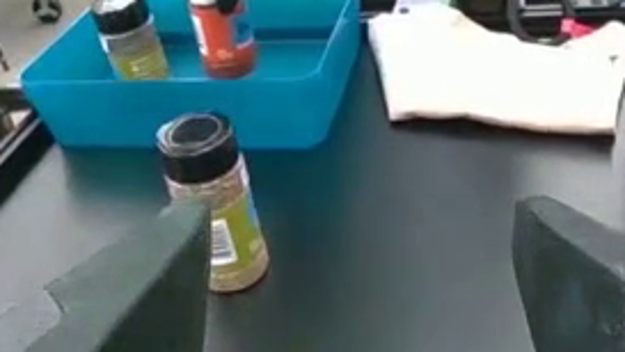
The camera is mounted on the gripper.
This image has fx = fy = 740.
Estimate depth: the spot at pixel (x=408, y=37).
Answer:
59.9cm.
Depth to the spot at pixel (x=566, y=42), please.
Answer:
60.9cm.
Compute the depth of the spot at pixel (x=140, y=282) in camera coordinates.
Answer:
7.7cm.
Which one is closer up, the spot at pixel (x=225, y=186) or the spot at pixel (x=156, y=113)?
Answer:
The spot at pixel (x=225, y=186).
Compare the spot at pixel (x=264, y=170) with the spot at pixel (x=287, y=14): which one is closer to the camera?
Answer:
The spot at pixel (x=264, y=170).
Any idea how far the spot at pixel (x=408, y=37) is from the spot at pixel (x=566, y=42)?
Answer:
13.2cm.
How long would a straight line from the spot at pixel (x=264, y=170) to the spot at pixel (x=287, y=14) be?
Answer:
19.7cm.
